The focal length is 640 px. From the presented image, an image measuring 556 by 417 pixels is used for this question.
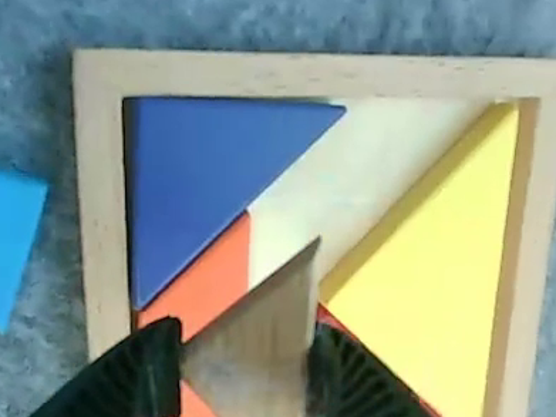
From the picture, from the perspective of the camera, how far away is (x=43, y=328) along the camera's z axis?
0.15 metres

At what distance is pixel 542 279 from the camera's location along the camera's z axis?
17.7 centimetres

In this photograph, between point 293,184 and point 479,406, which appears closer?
point 293,184

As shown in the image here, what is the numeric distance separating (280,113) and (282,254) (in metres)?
0.04

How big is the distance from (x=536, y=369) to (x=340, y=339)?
106 mm

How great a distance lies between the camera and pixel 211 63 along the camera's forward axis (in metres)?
0.14

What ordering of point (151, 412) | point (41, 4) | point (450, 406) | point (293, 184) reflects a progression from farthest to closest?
point (450, 406), point (293, 184), point (41, 4), point (151, 412)

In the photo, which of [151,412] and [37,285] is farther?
[37,285]

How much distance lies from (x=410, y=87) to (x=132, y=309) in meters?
0.08

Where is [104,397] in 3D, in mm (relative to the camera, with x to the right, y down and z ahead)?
(-27, 30, 99)

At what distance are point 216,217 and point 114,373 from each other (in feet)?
0.15

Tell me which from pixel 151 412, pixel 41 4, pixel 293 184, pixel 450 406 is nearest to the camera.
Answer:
pixel 151 412

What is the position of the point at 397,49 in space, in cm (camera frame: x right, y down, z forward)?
(2.9, -3.8, 15.7)

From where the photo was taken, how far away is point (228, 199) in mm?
143

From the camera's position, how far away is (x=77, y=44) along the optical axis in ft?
0.44

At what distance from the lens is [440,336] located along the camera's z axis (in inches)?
6.73

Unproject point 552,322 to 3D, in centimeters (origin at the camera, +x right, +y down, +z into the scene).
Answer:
(8.1, 3.4, 19.3)

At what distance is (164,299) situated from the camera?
0.14m

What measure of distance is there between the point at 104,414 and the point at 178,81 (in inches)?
2.74

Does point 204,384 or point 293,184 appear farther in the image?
point 293,184

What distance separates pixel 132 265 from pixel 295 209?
0.04 m

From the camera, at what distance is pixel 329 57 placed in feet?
0.47

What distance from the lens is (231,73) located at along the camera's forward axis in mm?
137
